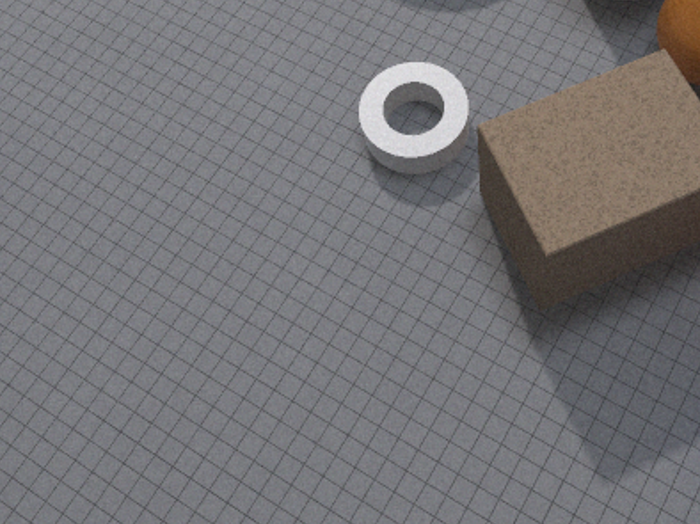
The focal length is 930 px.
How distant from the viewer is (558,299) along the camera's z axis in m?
0.438

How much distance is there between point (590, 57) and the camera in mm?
490

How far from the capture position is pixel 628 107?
0.396 m

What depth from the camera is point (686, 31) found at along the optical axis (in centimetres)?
43.5

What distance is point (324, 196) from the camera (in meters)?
0.483

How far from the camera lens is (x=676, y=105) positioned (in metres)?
0.393

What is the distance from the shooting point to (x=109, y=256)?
488mm
